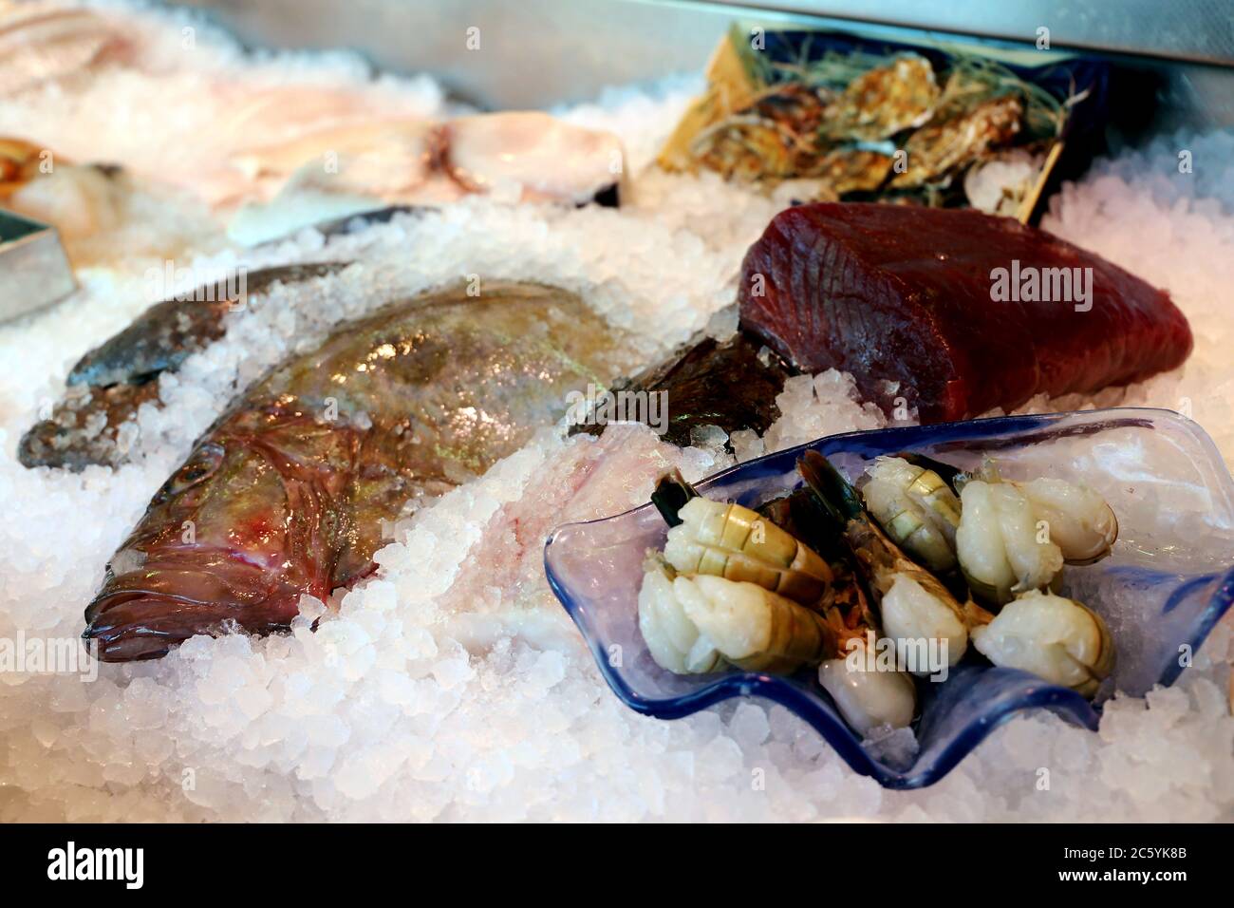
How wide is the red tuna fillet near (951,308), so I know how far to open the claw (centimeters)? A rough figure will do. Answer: Roughly 13 cm.
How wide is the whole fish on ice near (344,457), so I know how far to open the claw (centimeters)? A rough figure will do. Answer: Roughly 12 cm.
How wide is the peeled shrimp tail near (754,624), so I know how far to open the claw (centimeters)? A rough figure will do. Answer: Roughly 3 cm.
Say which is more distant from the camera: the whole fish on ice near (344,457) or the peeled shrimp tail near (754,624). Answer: That would be the whole fish on ice.
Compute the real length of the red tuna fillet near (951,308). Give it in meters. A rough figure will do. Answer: I'd put the red tuna fillet near (951,308) at 0.27 m.
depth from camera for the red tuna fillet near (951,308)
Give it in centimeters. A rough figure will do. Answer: About 79 cm.
